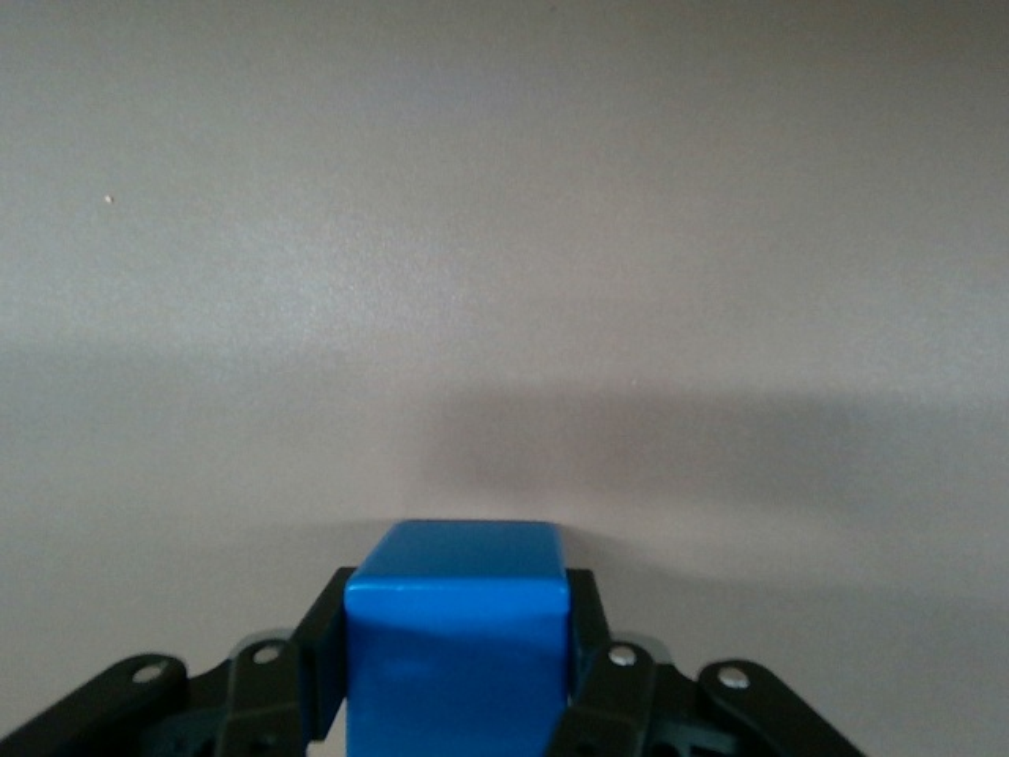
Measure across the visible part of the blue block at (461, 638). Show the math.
Actual span ≈ 4.6 cm
Opposite edges: (349, 638), (566, 638)
Apparent span = 566 - 349 = 217 px
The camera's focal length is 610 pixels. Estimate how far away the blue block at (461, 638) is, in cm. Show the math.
Distance from the camera = focal length * actual span / apparent span = 610 * 4.6 / 217 = 12.9 cm
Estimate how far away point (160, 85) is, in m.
0.179
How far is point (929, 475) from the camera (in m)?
0.169
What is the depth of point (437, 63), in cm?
17.3
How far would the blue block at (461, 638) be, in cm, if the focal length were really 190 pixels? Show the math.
Distance from the camera = focal length * actual span / apparent span = 190 * 4.6 / 217 = 4.0 cm
